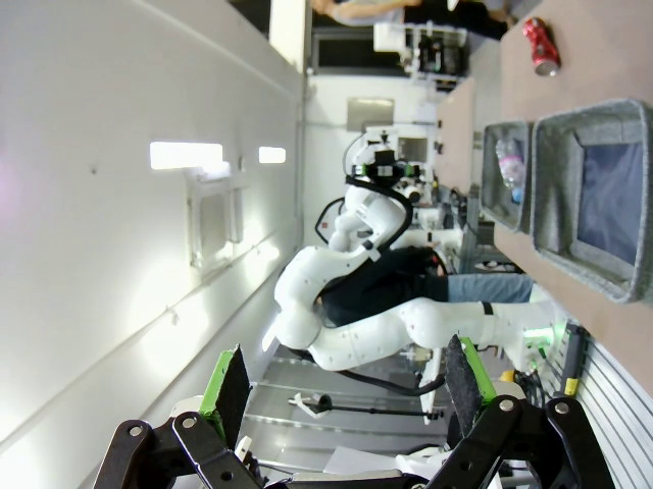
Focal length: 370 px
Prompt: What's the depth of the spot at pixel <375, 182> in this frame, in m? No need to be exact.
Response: 0.86 metres.

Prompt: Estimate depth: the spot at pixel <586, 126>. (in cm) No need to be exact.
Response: 45 centimetres.

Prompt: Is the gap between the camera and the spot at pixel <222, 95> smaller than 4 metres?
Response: Yes.

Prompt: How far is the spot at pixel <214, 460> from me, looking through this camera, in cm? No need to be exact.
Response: 8 centimetres.

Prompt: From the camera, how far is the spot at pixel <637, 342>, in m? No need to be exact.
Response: 0.33 metres.

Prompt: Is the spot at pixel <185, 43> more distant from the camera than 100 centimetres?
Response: Yes.

